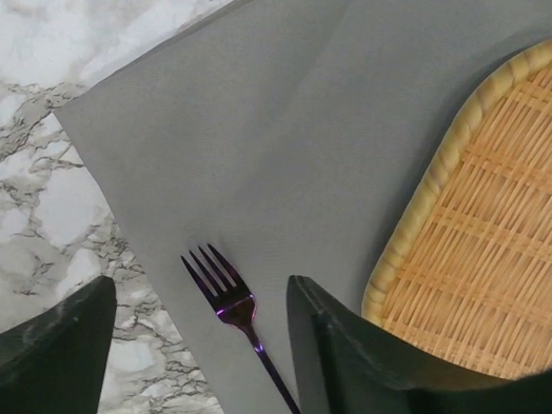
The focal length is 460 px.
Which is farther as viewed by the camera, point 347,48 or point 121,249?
point 121,249

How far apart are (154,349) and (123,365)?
0.082 feet

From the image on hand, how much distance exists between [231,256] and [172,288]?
0.139 ft

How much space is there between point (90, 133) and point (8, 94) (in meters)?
0.056

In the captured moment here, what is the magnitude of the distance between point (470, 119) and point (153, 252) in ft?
0.576

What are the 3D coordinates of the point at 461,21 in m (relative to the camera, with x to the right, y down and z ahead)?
(0.086, -0.087, 0.228)

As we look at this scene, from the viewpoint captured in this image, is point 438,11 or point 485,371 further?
point 485,371

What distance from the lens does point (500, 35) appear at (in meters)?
0.229

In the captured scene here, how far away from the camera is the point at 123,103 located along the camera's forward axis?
0.229 m

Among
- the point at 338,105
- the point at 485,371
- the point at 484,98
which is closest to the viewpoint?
the point at 484,98

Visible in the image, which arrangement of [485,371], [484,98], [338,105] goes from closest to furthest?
[484,98], [338,105], [485,371]

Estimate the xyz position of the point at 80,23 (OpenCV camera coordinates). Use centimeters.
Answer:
(-10.3, -9.7, 23.4)

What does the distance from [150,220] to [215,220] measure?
37 mm

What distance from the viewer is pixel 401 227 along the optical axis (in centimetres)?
23.2

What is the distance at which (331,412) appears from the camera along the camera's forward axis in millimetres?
95

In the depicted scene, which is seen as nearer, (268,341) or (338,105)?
(338,105)

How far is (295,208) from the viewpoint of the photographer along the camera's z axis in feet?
0.814

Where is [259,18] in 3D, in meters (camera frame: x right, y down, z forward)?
(-0.009, -0.092, 0.228)

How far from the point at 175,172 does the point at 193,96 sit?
0.131 ft

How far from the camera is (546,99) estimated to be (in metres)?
0.222

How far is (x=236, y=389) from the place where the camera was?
282mm

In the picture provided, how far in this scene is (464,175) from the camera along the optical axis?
0.230 meters

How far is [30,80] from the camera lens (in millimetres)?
241
